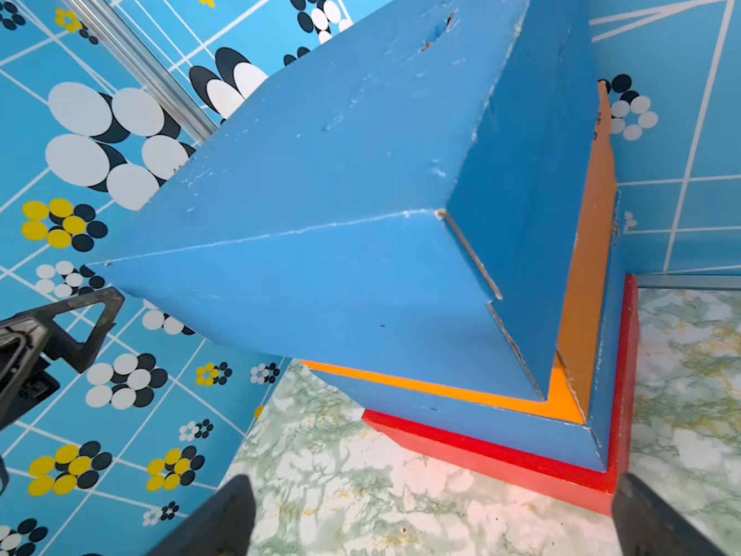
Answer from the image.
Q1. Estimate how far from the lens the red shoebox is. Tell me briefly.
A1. Depth: 365 millimeters.

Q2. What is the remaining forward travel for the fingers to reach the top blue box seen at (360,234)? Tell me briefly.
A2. The top blue box: 51 millimeters.

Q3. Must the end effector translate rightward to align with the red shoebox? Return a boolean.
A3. true

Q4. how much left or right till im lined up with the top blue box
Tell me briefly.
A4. Estimate: 21 millimeters to the left.

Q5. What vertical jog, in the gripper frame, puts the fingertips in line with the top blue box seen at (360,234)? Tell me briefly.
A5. It's 48 millimeters up.

